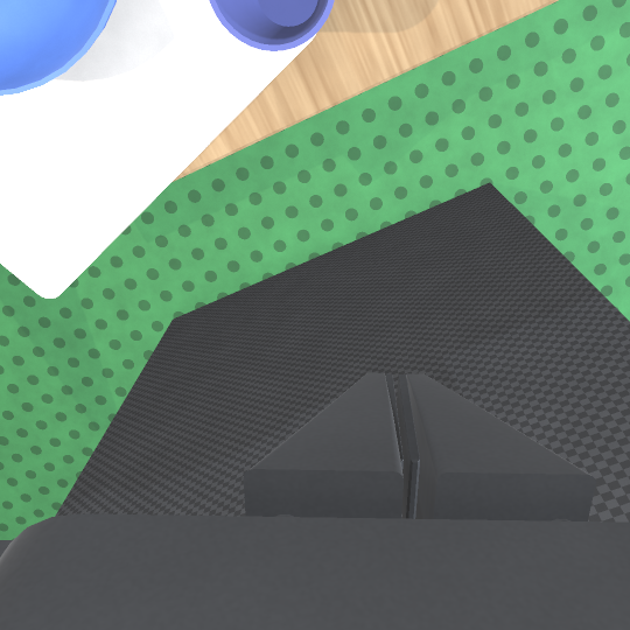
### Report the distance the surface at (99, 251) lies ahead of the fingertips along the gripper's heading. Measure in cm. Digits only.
35.4

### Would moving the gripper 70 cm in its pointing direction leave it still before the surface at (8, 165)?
Nope

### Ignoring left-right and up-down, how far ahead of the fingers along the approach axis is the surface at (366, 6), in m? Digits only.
0.356

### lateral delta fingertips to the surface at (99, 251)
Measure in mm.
left 204

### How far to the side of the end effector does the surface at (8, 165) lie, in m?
left 0.258

